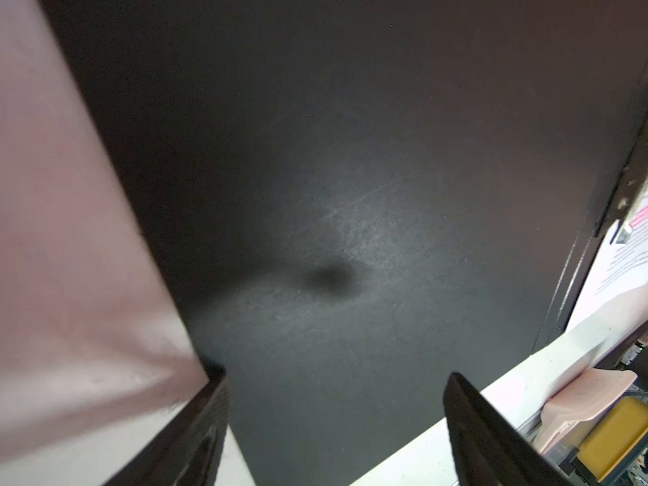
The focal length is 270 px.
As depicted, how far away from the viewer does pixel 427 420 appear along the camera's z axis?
195 mm

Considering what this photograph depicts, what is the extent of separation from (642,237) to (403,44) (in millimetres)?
330

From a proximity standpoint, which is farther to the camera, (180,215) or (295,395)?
(295,395)

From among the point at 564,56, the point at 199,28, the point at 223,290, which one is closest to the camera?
the point at 199,28

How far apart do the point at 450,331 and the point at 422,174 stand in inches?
3.86

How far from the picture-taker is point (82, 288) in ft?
0.22

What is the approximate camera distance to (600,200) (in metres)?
0.17

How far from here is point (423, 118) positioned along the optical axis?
88mm

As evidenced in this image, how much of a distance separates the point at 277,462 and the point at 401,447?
0.10 m

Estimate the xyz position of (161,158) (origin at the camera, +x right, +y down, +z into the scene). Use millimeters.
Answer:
(-37, -18, 63)

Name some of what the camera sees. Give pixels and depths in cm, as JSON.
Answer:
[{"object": "folder", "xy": [362, 147], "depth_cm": 8.3}]

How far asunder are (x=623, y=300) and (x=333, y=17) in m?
0.46

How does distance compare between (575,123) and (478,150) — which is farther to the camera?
(575,123)

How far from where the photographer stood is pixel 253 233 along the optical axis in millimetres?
80

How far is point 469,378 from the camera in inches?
7.73

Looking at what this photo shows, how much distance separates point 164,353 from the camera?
0.08m

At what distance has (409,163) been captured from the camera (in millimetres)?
93

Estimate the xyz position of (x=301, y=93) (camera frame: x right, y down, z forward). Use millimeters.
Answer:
(-6, -36, 69)
